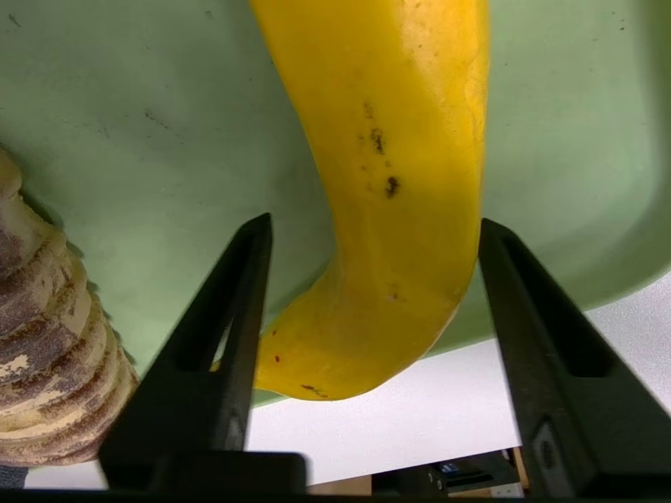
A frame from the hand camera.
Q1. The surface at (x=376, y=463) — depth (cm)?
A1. approx. 27.9 centimeters

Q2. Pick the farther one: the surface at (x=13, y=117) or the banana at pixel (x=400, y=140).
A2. the surface at (x=13, y=117)

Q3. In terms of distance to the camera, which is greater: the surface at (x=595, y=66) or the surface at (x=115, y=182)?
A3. the surface at (x=115, y=182)

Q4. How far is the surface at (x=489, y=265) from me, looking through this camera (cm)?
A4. approx. 11.5 centimeters

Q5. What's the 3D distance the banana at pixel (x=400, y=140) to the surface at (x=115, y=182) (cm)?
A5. approx. 8.7 centimeters

